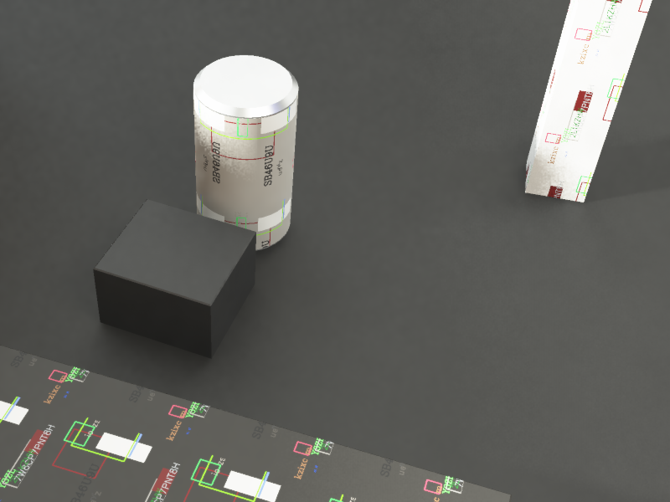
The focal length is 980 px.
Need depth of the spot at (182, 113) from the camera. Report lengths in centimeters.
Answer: 78.8 centimeters.
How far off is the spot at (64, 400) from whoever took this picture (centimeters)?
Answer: 51.1 centimeters.
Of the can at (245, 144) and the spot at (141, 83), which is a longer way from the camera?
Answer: The spot at (141, 83).
